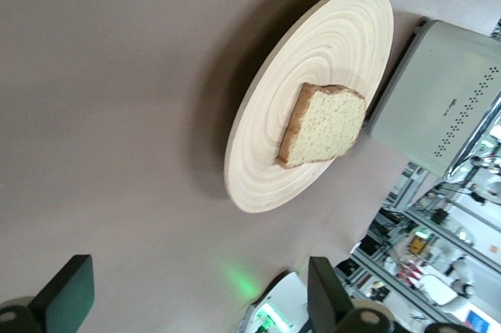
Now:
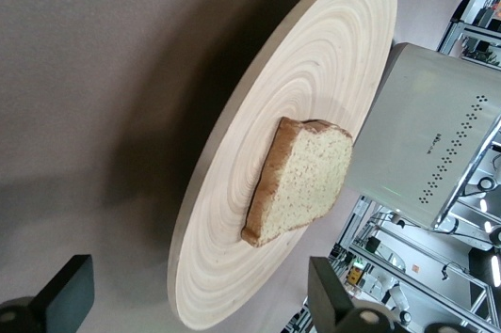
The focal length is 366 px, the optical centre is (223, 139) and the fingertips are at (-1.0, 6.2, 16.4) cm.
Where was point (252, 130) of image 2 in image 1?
[280, 90]
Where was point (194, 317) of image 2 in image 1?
[240, 201]
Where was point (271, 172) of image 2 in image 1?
[296, 119]
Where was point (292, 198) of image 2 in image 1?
[312, 139]
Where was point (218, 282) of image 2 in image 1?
[258, 187]
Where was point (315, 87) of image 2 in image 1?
[331, 62]
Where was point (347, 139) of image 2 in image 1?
[360, 100]
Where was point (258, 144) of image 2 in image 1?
[286, 99]
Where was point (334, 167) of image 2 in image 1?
[349, 120]
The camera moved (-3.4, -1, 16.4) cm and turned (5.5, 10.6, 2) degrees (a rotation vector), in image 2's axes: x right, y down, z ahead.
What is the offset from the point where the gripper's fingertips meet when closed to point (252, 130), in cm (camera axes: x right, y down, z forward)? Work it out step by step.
Same point in image 1: (280, 90)
Lens distortion: small
With the camera's turn undone = (280, 90) rotated by (-5.5, -10.6, -2) degrees = (211, 125)
Disparity in x = 211 − 252 = -41 px
Pixels from centre = 211 − 223 = -12 px
Depth = (focal length × move right − pixels from centre × move ahead) / disparity = (366 × (-3.4) − (-12) × 16.4) / (-41) = (-1244.4 − (-196.8)) / (-41) = -1047.6 / (-41) = 25.6 cm
Right of the camera = (x − centre x) × depth / focal length = (252 − 223) × 25.6 / 366 = 2.0 cm
Down from the camera = (y − centre y) × depth / focal length = (130 − 139) × 25.6 / 366 = -0.6 cm
Offset = (right, down, depth) − fingertips = (2.0, -0.6, 25.6) − (-1.0, 6.2, 16.4) = (3.0, -6.8, 9.2) cm
Would closing now pinch that exact spot? no
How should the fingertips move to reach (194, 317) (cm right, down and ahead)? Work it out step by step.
Same point in image 1: (240, 201)
Lens distortion: small
With the camera's turn undone = (240, 201) rotated by (-5.5, -10.6, -2) degrees = (174, 239)
Disparity in y = 239 − 317 = -78 px
Pixels from centre = 239 − 139 = 100 px
Depth = (focal length × move down − pixels from centre × move ahead) / disparity = (366 × (-1) − 100 × 16.4) / (-78) = (-366 − 1640) / (-78) = -2006 / (-78) = 25.7 cm
Right of the camera ≈ -2.1 cm
Down from the camera ≈ 12.7 cm
Offset = (right, down, depth) − fingertips = (-2.1, 12.7, 25.7) − (-1.0, 6.2, 16.4) = (-1.1, 6.5, 9.3) cm
Would closing now pinch that exact spot? no
